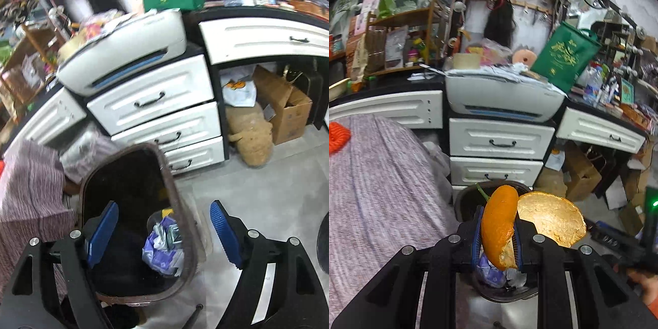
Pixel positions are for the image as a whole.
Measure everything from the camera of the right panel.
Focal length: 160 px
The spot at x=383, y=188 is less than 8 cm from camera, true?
No
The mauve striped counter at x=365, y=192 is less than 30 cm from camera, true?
Yes
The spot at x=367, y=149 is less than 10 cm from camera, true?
No
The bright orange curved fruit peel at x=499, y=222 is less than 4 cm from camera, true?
No
